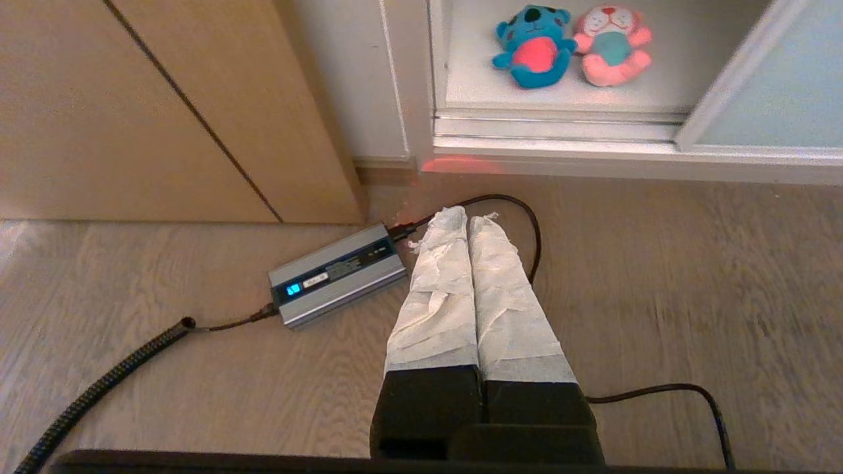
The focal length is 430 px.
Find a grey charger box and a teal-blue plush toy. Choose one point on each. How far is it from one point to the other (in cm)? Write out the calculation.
Grey charger box: pixel (355, 265), depth ≈ 75.4 cm
Teal-blue plush toy: pixel (540, 50), depth ≈ 79.0 cm
Gap across the image ≈ 51.9 cm
Depth gap = 79.0 - 75.4 = 3.6 cm
Straight-line distance = sqrt(gap across the image^2 + depth gap^2) = sqrt(51.9^2 + 3.6^2) = 52.0 cm
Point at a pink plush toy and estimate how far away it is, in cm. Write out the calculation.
Position in the image: (613, 33)
Edges: (583, 53), (650, 31)
Size in pixels = sqrt((650 - 583)^2 + (53 - 31)^2) = 71 px
True size ≈ 12.6 cm
Depth = focal length * true size / size in pixels = 430 * 12.6 / 71 = 76.3 cm
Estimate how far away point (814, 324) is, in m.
0.706
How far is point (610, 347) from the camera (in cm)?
71.4
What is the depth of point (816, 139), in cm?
74.8
